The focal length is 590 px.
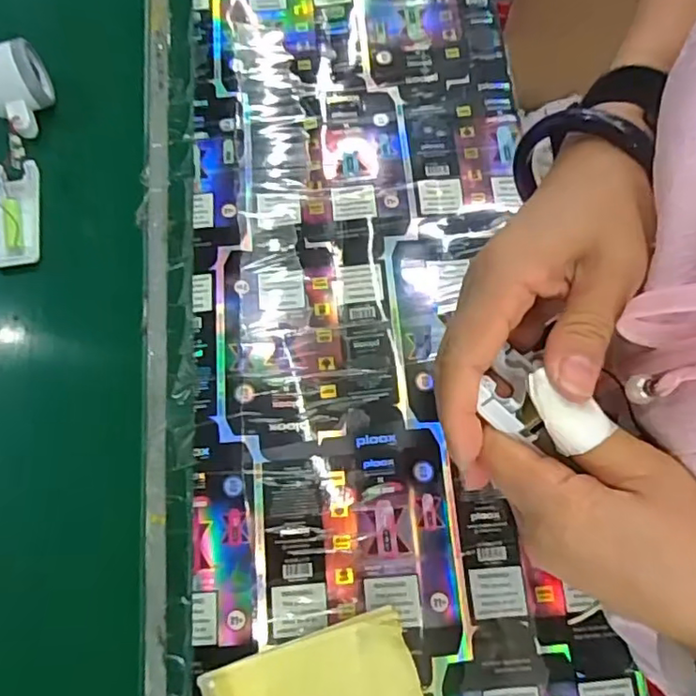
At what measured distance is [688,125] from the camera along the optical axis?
0.20m

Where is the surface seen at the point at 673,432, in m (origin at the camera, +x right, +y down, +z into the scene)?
(0.119, 0.031, 0.216)

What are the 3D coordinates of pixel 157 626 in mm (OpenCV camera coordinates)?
(-139, 202, 428)

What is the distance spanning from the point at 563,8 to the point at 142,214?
923 millimetres

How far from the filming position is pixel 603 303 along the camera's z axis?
8.78 inches

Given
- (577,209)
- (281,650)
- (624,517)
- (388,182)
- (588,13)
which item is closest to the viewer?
(624,517)

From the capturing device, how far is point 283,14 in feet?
2.03

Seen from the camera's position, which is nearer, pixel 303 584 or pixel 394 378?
pixel 303 584

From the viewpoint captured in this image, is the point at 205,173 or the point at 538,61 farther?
the point at 538,61

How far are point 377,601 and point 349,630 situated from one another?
0.03m

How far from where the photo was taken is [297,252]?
52.3cm

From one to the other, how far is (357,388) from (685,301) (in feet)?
1.02

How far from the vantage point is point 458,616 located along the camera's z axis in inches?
16.81

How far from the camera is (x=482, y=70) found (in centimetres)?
58.7

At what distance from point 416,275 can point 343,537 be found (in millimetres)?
225

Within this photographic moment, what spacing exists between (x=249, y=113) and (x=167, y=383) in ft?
0.89

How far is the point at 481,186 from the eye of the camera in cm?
54.5

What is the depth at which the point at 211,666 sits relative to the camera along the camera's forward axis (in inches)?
16.05

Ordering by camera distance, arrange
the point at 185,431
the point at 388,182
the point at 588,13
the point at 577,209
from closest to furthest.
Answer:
the point at 577,209, the point at 185,431, the point at 388,182, the point at 588,13

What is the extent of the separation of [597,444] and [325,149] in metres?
0.42

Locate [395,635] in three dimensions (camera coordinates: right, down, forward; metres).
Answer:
(0.033, 0.201, 0.411)

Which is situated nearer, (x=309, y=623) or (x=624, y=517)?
(x=624, y=517)

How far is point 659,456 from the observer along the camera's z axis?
0.21 metres
